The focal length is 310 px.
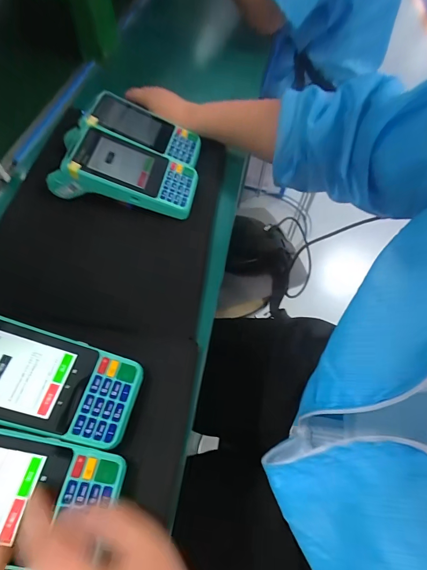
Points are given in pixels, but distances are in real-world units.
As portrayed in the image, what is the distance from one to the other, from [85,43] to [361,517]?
2.611 ft

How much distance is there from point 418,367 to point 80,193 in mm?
381

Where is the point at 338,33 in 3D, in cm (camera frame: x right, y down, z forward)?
(27.4, -55.3, 68.7)

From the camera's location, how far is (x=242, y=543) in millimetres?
398

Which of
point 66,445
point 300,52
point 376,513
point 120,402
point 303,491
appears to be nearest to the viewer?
point 376,513

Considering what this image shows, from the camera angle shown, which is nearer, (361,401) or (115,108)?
(361,401)

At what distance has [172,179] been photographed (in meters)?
0.39

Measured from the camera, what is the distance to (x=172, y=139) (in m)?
0.43

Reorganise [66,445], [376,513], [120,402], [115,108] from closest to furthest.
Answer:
1. [376,513]
2. [66,445]
3. [120,402]
4. [115,108]

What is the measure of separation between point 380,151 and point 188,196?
0.692 feet

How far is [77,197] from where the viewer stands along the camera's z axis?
39.3 centimetres

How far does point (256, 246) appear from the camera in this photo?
25.15 inches

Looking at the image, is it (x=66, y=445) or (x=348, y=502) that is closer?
(x=348, y=502)

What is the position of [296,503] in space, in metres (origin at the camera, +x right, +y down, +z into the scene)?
(0.057, 0.151, 0.217)

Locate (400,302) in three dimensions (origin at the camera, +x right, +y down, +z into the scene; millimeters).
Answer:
(133, 13, 223)

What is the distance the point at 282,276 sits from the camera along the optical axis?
665mm

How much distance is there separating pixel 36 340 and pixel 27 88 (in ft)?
2.58

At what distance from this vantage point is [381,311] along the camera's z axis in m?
0.23

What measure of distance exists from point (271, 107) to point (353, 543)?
46.0cm

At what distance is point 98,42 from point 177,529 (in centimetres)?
80.9

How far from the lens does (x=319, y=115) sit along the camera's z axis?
0.33 meters

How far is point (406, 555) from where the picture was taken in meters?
0.16

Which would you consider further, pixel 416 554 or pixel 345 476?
pixel 345 476
